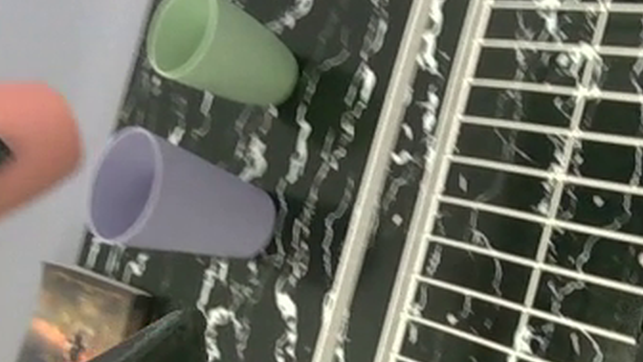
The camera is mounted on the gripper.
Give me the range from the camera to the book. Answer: ~71.5 cm
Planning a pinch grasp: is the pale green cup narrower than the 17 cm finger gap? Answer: Yes
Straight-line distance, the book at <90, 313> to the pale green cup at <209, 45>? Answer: ~31.0 cm
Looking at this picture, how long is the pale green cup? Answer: ~12.5 cm
